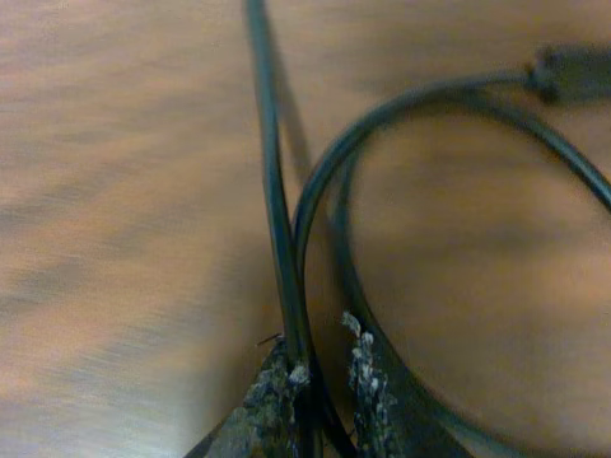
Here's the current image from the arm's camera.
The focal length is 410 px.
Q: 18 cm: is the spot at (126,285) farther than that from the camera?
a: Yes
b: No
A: b
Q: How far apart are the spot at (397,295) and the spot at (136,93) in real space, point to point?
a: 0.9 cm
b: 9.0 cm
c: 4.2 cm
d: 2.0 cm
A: b
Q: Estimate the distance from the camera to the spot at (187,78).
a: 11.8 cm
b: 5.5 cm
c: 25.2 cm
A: a
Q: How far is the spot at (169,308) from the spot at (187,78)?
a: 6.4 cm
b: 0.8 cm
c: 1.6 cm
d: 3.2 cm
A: a
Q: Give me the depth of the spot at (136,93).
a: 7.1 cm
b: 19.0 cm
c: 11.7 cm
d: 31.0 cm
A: c
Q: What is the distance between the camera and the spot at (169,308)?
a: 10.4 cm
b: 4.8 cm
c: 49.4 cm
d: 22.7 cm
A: a
